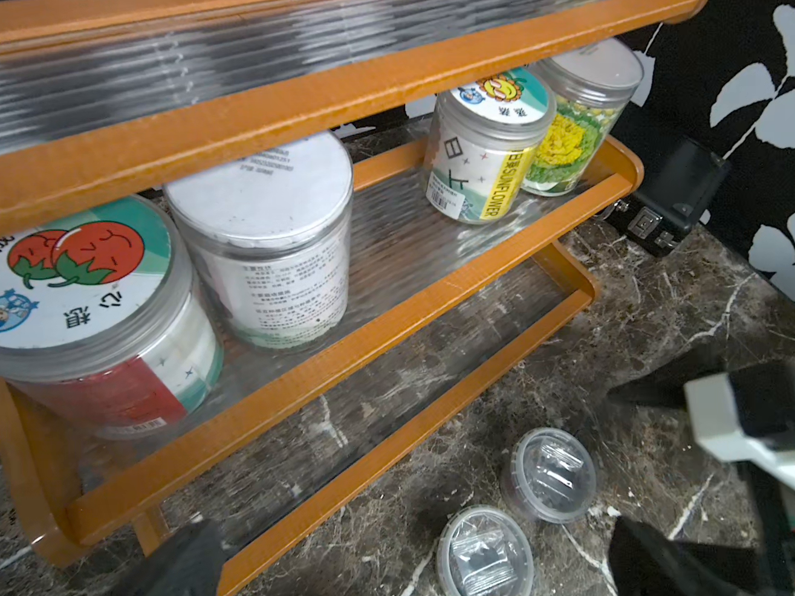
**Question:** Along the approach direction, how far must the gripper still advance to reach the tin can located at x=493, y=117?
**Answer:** About 223 mm

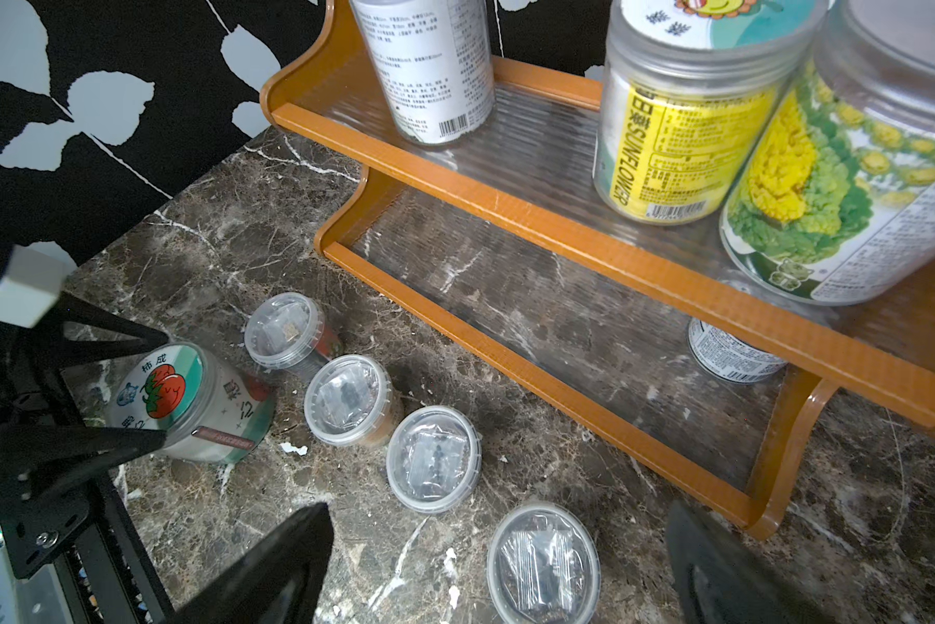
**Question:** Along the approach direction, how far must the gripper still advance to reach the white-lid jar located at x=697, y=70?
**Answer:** About 102 mm

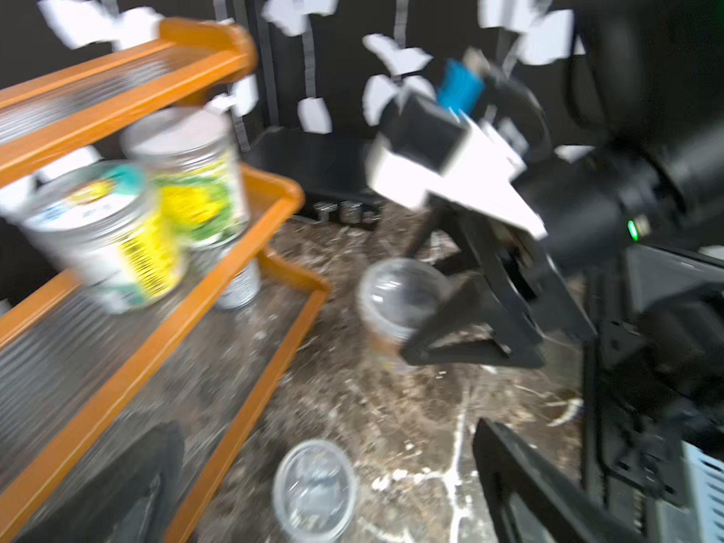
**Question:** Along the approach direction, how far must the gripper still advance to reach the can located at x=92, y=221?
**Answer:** About 130 mm

